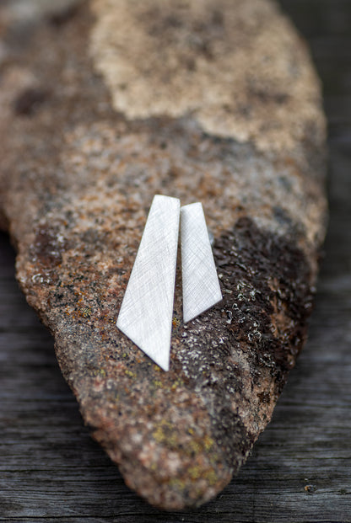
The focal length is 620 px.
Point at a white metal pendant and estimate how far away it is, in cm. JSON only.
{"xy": [153, 284], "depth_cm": 14.5}
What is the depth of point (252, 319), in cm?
15.0
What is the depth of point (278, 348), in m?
0.15
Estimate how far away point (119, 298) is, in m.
0.15
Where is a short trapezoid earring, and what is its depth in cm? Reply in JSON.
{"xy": [197, 264], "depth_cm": 14.8}
